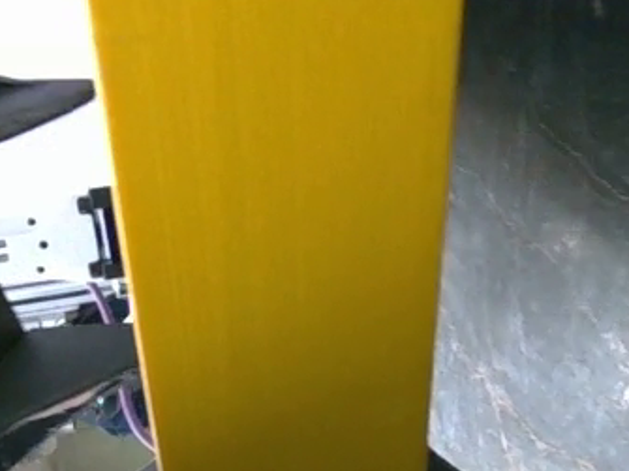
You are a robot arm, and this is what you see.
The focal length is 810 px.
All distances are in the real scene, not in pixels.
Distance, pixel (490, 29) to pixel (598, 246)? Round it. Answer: Approx. 7 cm
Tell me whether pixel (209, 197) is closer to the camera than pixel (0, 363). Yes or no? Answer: Yes
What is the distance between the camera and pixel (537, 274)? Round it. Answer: Approx. 21 cm
